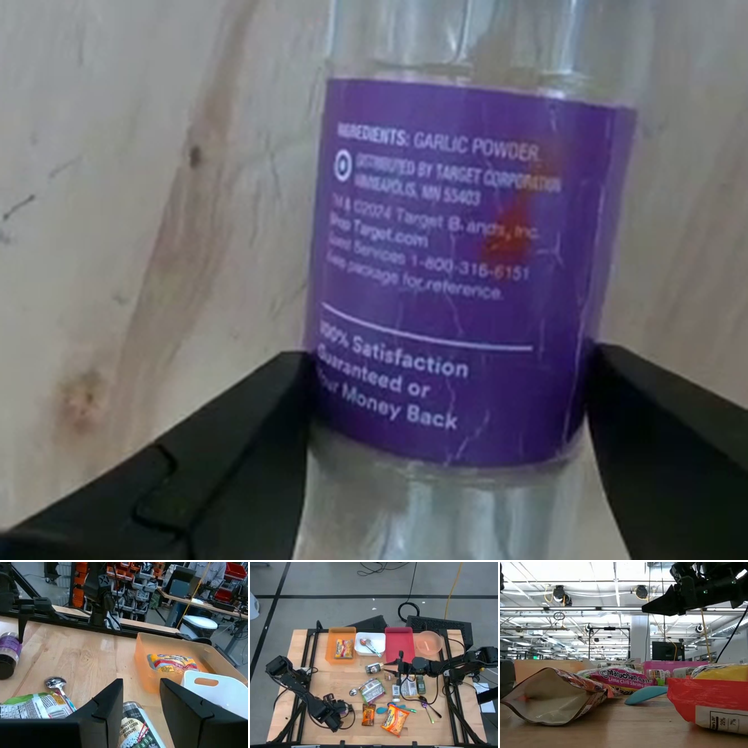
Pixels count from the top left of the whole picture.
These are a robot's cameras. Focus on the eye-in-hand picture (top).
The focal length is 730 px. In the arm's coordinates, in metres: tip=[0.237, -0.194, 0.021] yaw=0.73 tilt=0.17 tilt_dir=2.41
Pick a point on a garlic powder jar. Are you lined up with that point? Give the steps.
Garlic powder jar: pixel (479, 202)
Going straight down, the gripper lands at: (442, 370)
Error right in the image ~ 0.004 m
Error up in the image ~ 0.027 m
Image right, in the arm's axes = (cos(yaw), sin(yaw)) = (cos(0.73), sin(0.73)) = (0.745, 0.667)
Image up, in the arm's axes = (-sin(yaw), cos(yaw)) = (-0.667, 0.745)
Move = error right * image right + error up * image up = 0.004 * (0.745, 0.667) + 0.027 * (-0.667, 0.745) = (-0.015, 0.023) m
New position = tip + move = (0.237, -0.194) + (-0.015, 0.023) = (0.222, -0.171) m
Distance to move = sqrt((-0.015)**2 + 0.023**2) = 0.027 m
Lined up (within 0.02 m)? 0.027 >= 0.02, so no
